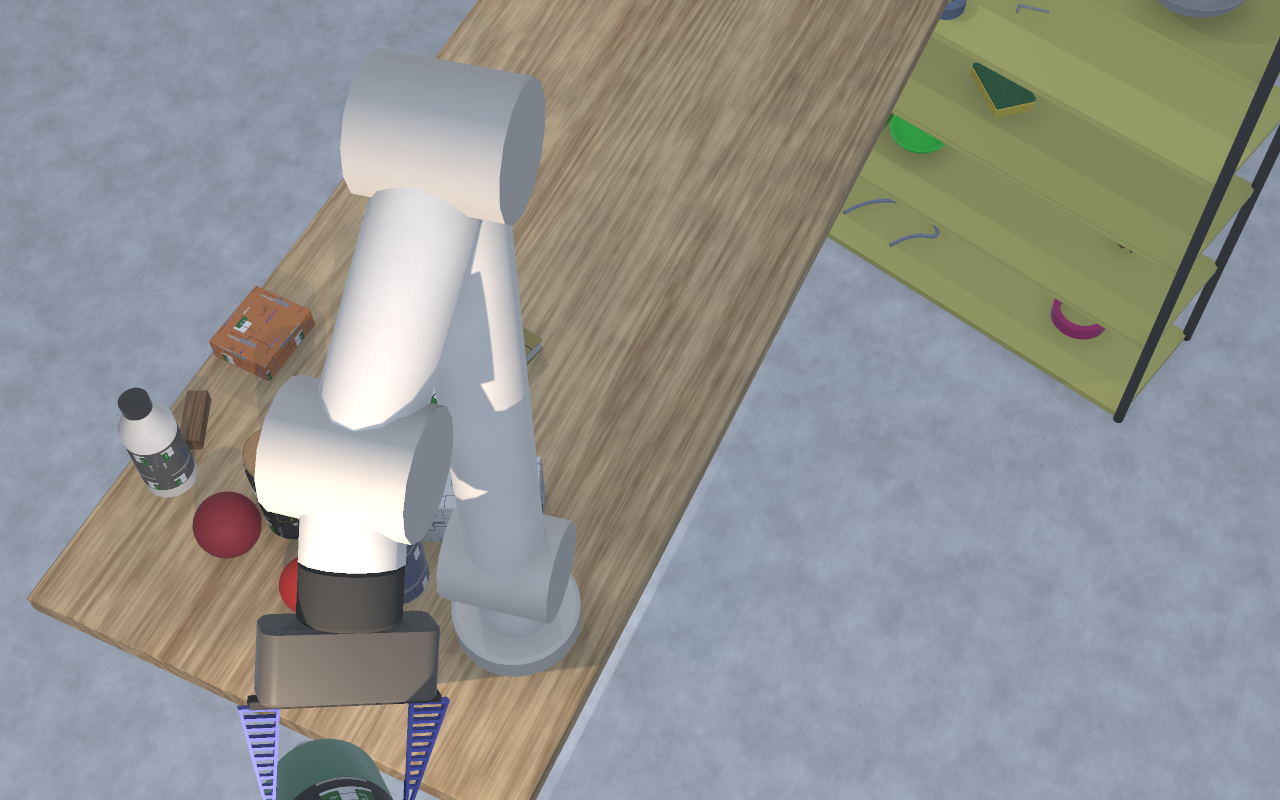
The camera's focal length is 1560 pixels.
Input: How far does the camera sit from the box at <262, 333>? A rough figure will do.
Output: 1.7 meters.
Input: How far back from the lens is the surface at <448, 241>? A rough figure will do.
Output: 1.0 meters.
Input: What's the distance from my viewpoint to the block at <195, 418>? A rough figure will do.
Output: 1.6 meters.
Input: camera to the ball at <227, 524> distance pls
A rough figure will do.
Output: 1.5 meters.
Input: Need depth of the surface at <409, 312> from the camera. A rough figure will do.
Output: 1.0 meters.
Input: How much is the distance from the bottle at <155, 444> to the block at <195, 418>? A rough figure will do.
Output: 0.1 meters.
Input: Which of the bottle at <155, 444> and the surface at <753, 500> is at the front, depth-wise?
Output: The bottle at <155, 444>.
